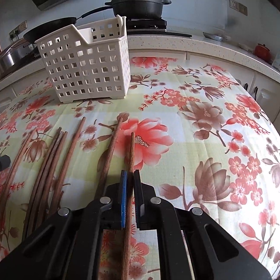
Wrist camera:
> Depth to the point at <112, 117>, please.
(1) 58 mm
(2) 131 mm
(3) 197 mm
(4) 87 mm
(3)
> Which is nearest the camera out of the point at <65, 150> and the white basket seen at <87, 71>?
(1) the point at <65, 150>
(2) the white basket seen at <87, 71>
(1)
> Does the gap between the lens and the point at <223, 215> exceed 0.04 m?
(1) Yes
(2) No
(1)
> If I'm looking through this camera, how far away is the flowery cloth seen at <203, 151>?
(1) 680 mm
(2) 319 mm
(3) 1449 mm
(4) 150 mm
(4)
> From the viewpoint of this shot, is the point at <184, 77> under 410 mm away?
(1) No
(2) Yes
(2)
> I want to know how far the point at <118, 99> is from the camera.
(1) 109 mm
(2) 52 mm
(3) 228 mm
(3)
